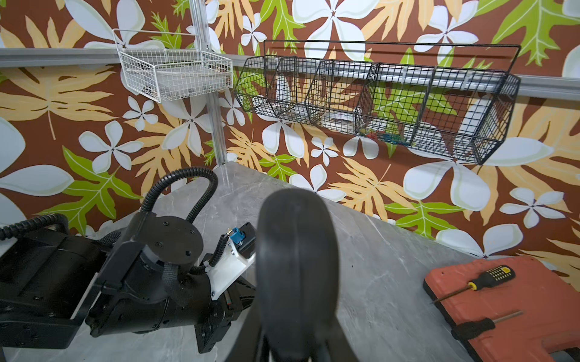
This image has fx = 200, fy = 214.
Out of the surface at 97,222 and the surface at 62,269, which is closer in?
surface at 62,269

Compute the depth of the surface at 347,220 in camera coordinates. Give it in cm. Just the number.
63.4

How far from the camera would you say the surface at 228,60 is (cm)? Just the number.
67.0

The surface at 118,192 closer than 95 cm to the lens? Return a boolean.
true

